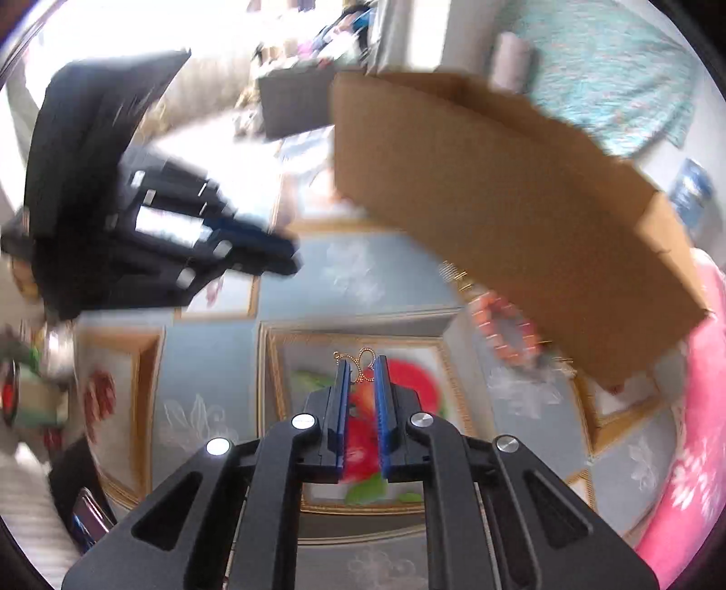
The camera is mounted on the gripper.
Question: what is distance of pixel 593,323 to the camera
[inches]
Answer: 5.8in

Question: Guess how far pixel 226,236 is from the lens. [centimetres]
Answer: 14.0cm

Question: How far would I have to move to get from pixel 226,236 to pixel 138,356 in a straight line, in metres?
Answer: 0.124m

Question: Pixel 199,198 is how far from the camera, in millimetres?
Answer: 142mm

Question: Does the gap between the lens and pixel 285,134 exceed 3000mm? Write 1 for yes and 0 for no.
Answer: 0

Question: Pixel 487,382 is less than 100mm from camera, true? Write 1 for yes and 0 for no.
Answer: 0

